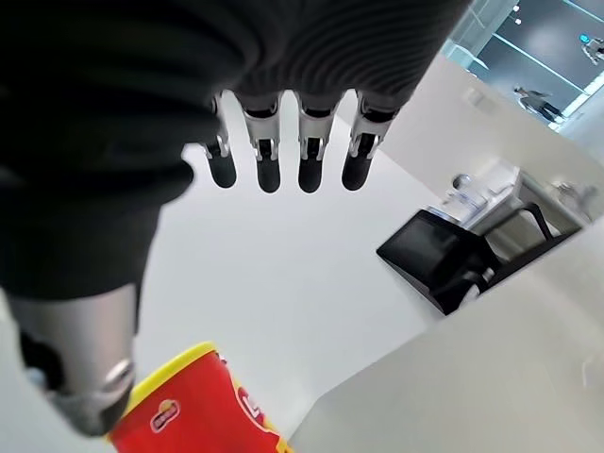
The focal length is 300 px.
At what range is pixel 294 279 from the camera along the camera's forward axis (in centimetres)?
86.3

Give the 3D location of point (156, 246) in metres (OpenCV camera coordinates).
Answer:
(-0.311, 0.014, 0.706)

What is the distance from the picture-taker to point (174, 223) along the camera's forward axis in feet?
2.538

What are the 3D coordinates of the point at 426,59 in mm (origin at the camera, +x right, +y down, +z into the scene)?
(34, -45, 74)

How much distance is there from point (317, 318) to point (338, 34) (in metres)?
0.804

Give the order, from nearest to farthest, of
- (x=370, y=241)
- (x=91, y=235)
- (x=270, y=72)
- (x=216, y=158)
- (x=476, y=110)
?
(x=91, y=235) < (x=270, y=72) < (x=216, y=158) < (x=370, y=241) < (x=476, y=110)

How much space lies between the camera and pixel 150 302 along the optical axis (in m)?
0.624

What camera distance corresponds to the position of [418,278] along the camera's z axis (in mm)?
1245

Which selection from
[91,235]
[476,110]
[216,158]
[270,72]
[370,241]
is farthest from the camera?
[476,110]

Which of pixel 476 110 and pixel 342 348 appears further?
pixel 476 110

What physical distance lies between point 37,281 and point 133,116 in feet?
0.112

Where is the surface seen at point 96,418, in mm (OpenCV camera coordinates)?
(-45, 42, 71)

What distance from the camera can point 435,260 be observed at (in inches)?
52.59

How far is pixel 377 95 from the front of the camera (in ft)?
0.279

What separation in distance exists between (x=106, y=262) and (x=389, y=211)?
1491mm

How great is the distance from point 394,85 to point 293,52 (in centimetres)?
3.0

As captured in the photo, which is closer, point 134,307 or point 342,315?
point 134,307

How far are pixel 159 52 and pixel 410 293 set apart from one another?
3.926ft

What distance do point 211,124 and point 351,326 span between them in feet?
2.882

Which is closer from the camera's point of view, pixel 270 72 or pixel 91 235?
pixel 91 235

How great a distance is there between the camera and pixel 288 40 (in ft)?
0.204

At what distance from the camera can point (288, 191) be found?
1117 millimetres

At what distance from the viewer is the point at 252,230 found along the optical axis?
89.3cm
